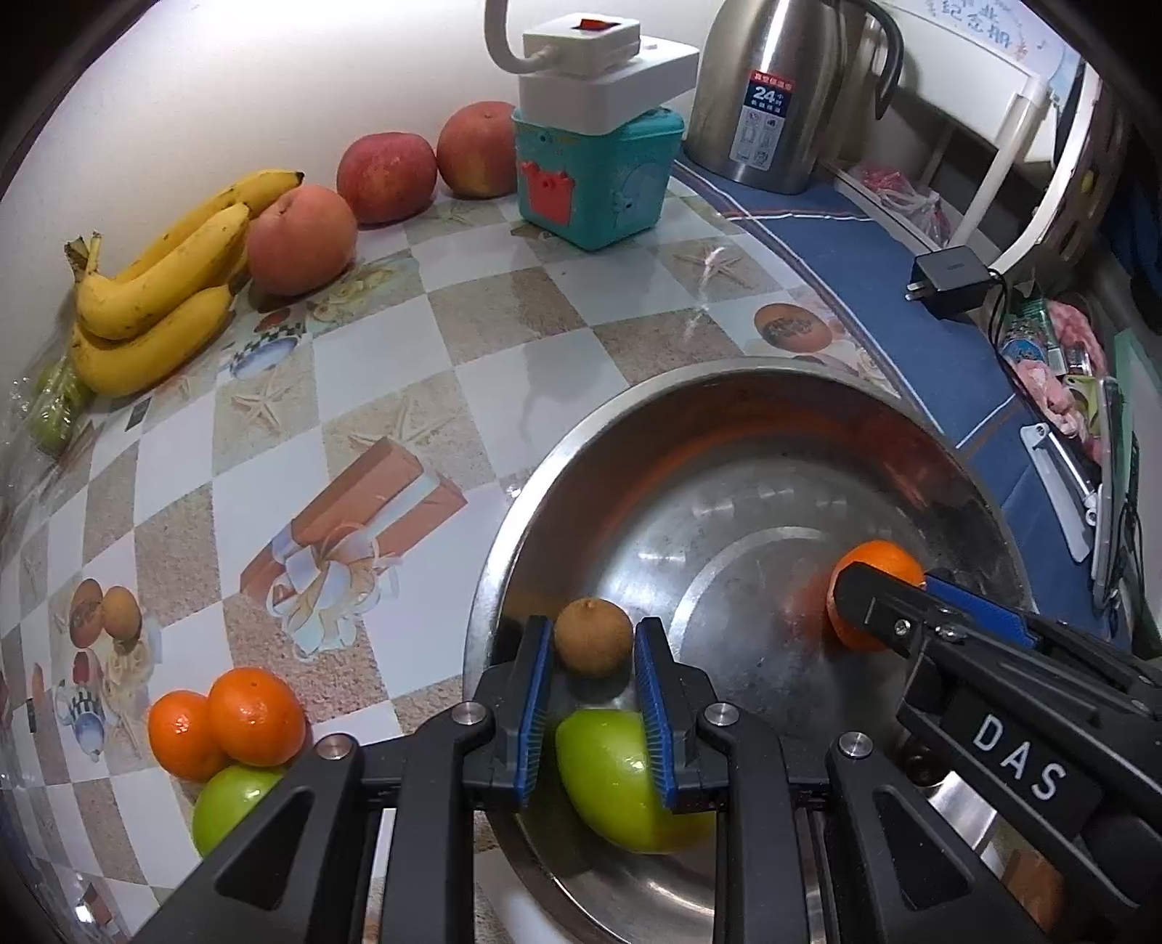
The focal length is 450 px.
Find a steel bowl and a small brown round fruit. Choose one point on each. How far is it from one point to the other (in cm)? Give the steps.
Steel bowl: at (704, 502), depth ≈ 16.9 cm
Small brown round fruit: at (595, 630), depth ≈ 12.2 cm
Gap in the image plane ≈ 5.7 cm
Depth gap = 16.9 - 12.2 = 4.7 cm
Total distance = √(gap in the image plane² + depth gap²) = √(5.7² + 4.7²) = 7.4 cm
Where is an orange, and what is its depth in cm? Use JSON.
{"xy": [256, 712], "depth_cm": 10.0}
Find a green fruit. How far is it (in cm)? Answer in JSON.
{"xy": [603, 762], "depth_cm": 10.5}
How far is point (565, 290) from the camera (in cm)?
21.4
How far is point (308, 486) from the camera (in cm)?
16.2
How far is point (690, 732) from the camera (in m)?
0.076
